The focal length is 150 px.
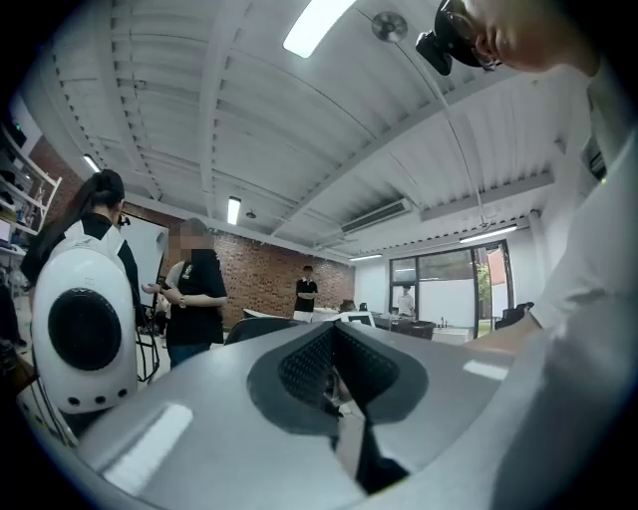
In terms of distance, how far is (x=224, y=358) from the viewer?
0.05m

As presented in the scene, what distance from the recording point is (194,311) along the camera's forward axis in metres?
0.74

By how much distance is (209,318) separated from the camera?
2.600 ft
